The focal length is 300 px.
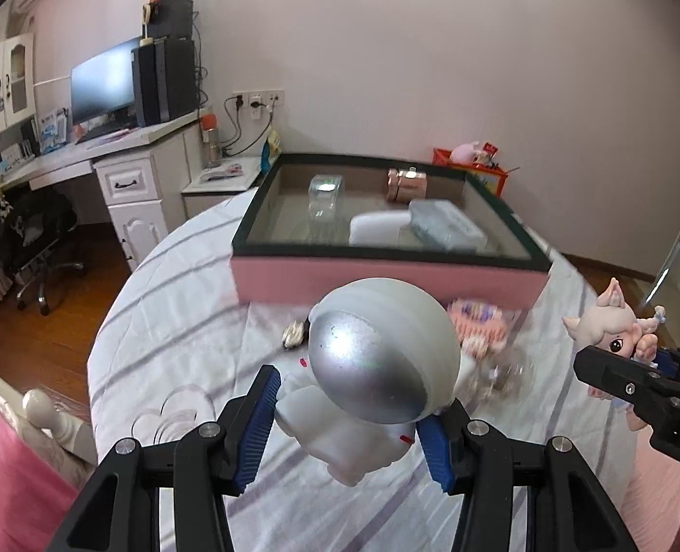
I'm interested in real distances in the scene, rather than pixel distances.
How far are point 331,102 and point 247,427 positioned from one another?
1.405 m

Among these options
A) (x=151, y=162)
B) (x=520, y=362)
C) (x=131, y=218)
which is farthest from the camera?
(x=131, y=218)

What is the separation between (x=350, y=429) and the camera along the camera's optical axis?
8.5 centimetres

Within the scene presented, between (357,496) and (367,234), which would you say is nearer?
(357,496)

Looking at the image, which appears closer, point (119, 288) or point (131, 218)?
point (131, 218)

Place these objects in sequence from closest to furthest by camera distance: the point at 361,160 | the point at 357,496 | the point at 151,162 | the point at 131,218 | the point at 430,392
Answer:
the point at 430,392, the point at 357,496, the point at 361,160, the point at 151,162, the point at 131,218

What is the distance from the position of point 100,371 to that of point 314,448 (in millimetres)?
198

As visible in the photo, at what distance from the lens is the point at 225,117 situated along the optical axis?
1215 mm

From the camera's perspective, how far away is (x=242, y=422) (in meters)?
0.076

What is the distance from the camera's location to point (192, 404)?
6.37 inches

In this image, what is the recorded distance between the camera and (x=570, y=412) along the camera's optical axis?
0.537ft

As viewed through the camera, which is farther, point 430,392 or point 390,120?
point 390,120

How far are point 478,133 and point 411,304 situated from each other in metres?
1.538

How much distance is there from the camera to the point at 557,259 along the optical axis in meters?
0.334

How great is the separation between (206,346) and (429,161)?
143.5cm

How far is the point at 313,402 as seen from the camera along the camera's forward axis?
94 millimetres

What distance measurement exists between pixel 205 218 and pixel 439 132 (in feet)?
4.241

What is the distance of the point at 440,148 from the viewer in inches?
52.12

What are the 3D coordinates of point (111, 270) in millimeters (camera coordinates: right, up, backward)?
(-1262, 53, -1295)

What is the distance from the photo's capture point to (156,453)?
62 mm

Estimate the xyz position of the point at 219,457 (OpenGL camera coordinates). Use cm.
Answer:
(-3.2, -4.8, -6.4)

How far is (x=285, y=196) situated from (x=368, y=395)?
358mm

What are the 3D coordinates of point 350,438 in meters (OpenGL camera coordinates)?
(0.003, -0.051, -0.084)
